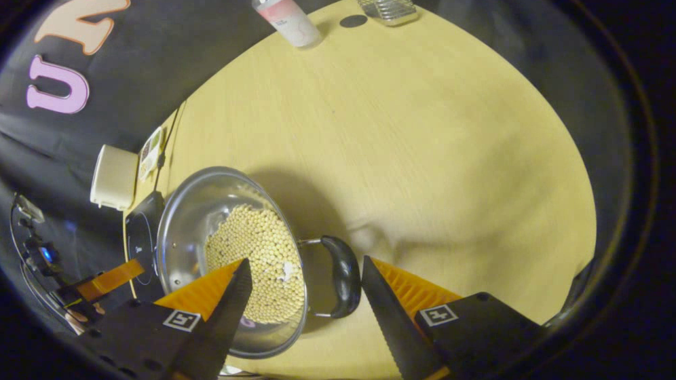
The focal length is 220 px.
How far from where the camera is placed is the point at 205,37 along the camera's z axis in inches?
11.92

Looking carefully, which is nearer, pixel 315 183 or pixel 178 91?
pixel 315 183

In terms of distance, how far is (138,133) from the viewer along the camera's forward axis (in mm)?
461

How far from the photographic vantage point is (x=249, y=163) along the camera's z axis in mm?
306

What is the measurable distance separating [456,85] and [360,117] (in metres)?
0.14

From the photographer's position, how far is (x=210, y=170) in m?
0.22

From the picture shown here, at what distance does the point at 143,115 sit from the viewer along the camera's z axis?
41.8cm

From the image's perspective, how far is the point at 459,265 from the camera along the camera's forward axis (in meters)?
0.18

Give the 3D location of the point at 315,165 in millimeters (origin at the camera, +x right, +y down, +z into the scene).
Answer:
(-27, -34, 263)

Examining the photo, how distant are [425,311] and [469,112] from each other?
0.751ft

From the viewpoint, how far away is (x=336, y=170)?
252 millimetres

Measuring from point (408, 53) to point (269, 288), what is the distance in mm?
408

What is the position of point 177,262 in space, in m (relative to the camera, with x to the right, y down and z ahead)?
(-0.247, 0.140, 0.258)

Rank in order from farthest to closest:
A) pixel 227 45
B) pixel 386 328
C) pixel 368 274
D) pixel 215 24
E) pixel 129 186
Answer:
1. pixel 129 186
2. pixel 227 45
3. pixel 215 24
4. pixel 368 274
5. pixel 386 328

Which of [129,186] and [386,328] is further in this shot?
[129,186]

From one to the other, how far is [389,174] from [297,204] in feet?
0.38

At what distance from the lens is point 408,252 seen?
20.7 centimetres

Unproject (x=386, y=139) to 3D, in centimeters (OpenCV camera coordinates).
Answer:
(5.6, -6.3, 23.6)

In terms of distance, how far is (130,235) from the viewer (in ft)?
1.13

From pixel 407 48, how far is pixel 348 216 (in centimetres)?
27.7

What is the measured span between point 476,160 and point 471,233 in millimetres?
84

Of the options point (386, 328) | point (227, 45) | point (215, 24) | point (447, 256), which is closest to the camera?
point (386, 328)

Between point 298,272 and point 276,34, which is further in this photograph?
point 276,34
